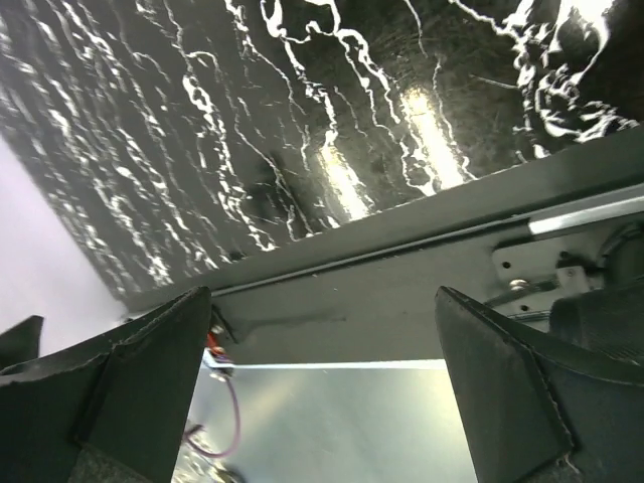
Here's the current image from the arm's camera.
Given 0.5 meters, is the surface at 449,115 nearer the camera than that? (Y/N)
Y

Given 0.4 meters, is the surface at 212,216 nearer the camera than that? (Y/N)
N

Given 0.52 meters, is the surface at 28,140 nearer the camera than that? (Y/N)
N

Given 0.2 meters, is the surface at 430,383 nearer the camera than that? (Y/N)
N

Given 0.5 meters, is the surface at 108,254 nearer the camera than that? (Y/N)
N

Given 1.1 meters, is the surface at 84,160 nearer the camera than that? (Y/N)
Y

